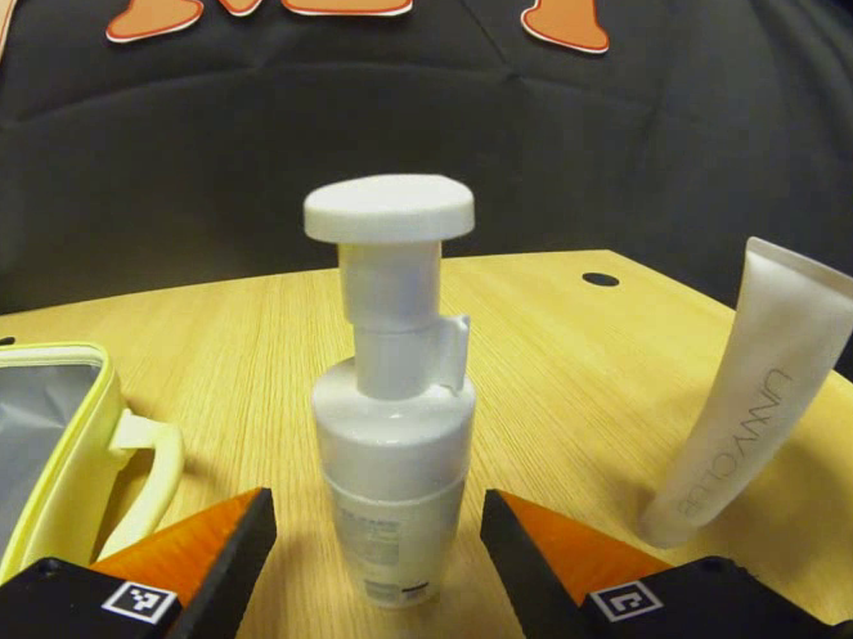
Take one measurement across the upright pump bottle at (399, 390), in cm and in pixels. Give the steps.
Real size ~ 4.4 cm
Endpoints: (311, 392), (475, 390)
Apparent size = sqrt((475 - 311)**2 + (392 - 390)**2) = 164 px
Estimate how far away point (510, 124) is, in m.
0.490
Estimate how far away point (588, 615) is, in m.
0.061
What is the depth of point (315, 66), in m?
0.397
